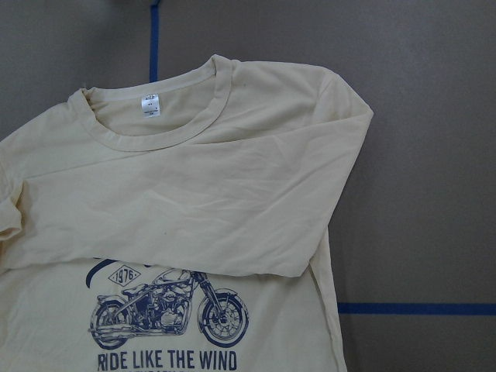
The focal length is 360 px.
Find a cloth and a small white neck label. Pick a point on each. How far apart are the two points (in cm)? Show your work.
Cloth: at (149, 225), depth ≈ 38.1 cm
Small white neck label: at (150, 105), depth ≈ 40.6 cm
Offset across the image ≈ 13.3 cm
Depth offset = 40.6 − 38.1 = 2.5 cm
Distance = √(offset across the image² + depth offset²) = √(13.3² + 2.5²) = 13.5 cm
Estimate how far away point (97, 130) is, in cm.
41.5
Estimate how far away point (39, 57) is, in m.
0.46
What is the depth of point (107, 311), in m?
0.38
